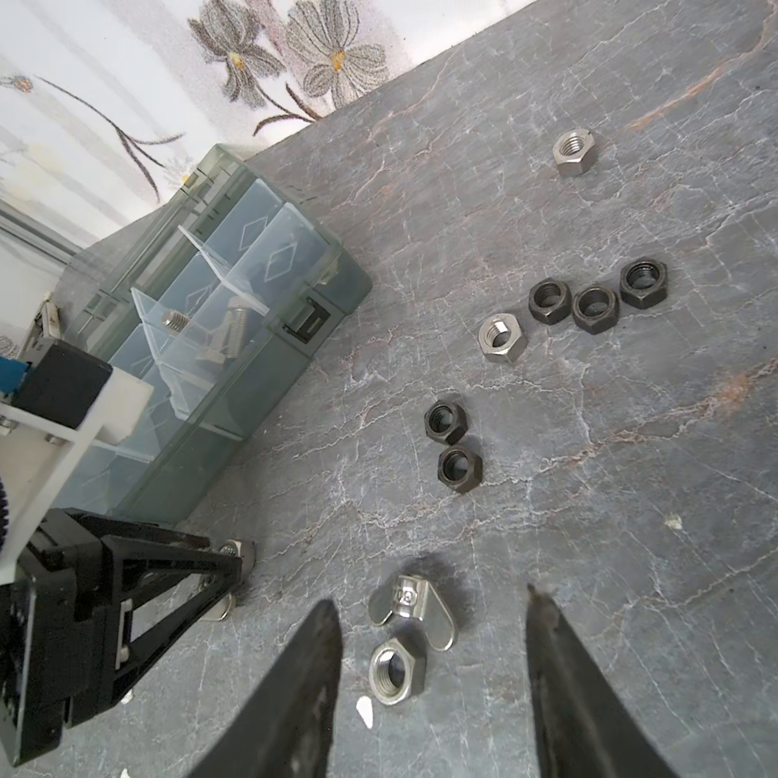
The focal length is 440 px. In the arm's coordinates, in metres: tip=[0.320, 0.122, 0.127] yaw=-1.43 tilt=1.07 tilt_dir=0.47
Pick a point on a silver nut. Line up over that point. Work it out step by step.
Silver nut: at (502, 338)
Where the gripper would land: (567, 631)
Offset right in the picture: about -0.014 m
Offset up in the picture: about 0.138 m
Picture right, in the arm's axes = (cos(yaw), sin(yaw)) = (cos(-1.43), sin(-1.43)) = (0.140, -0.990)
Picture up, in the arm's axes = (-sin(yaw), cos(yaw)) = (0.990, 0.140)
Move = offset right * picture right + offset up * picture up = -0.014 * (0.140, -0.990) + 0.138 * (0.990, 0.140) = (0.135, 0.033) m
Goal = tip + move = (0.320, 0.122) + (0.135, 0.033) = (0.455, 0.155) m
Distance to move = sqrt(0.135^2 + 0.033^2) = 0.139 m
Lined up to begin with (within 0.02 m)? 0.139 >= 0.02, so no
